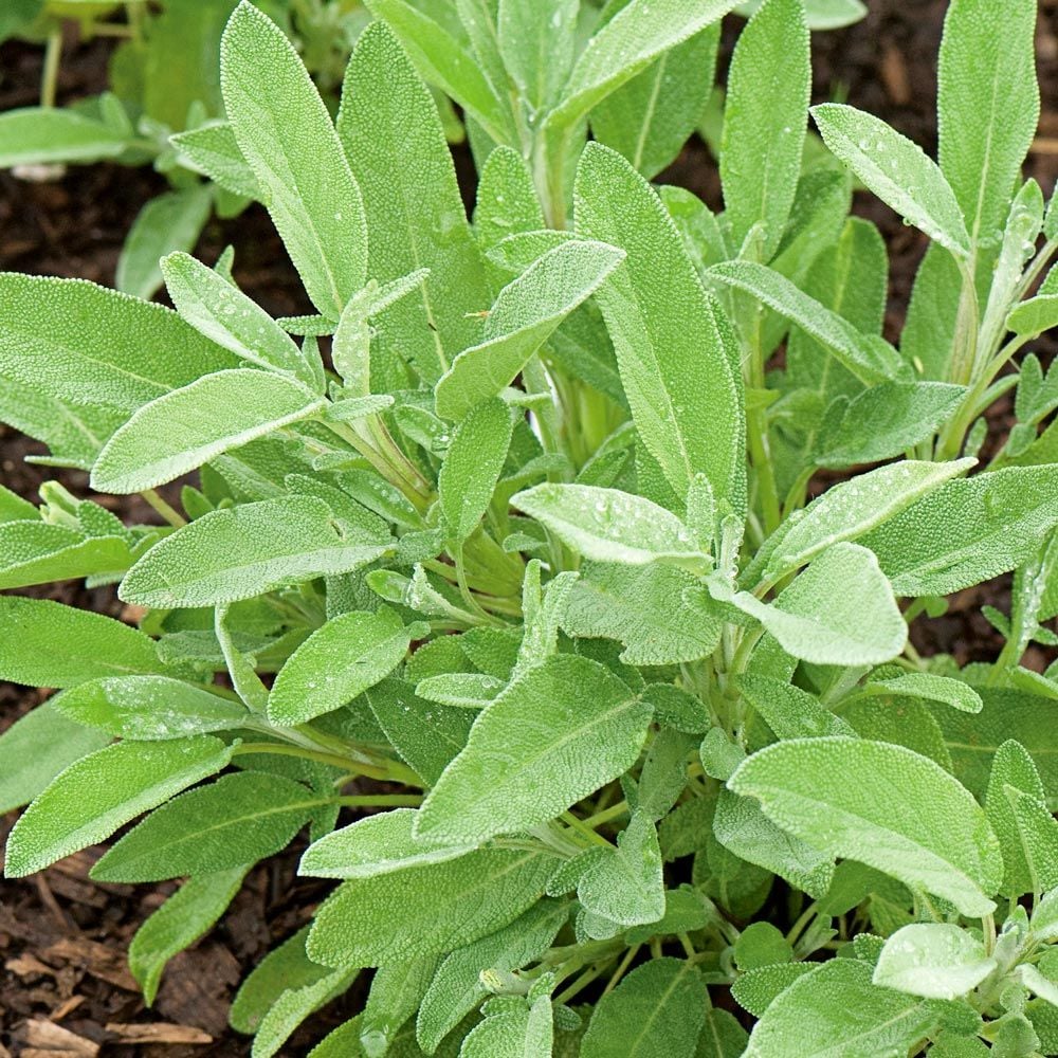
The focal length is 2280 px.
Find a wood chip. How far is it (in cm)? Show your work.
Position in the image: (158, 1034)
Edge pixels: (107, 1031), (212, 1037)
Apparent size = √((212 − 107)² + (1037 − 1031)²) = 105 px
Real size ≈ 2.9 cm
Depth = focal length × real size / apparent size = 2280 × 2.9 / 105 = 63.0 cm
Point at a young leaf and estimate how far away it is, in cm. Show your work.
Position in the image: (411, 203)
Edge pixels: (369, 25), (442, 371)
Apparent size = √((442 − 369)² + (371 − 25)²) = 354 px
Real size ≈ 8.8 cm
Depth = focal length × real size / apparent size = 2280 × 8.8 / 354 = 56.7 cm
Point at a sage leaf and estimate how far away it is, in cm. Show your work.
Position in the image: (878, 817)
Edge pixels: (749, 758), (1001, 870)
Apparent size = √((1001 − 749)² + (870 − 758)²) = 276 px
Real size ≈ 5.7 cm
Depth = focal length × real size / apparent size = 2280 × 5.7 / 276 = 47.1 cm
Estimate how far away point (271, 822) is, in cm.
58.0
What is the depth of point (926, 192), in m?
0.55
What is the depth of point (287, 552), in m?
0.52
